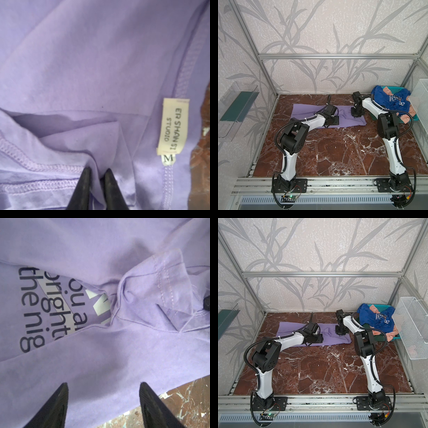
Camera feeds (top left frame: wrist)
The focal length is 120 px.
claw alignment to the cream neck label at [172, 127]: 0.05 meters to the right, then 0.04 meters up
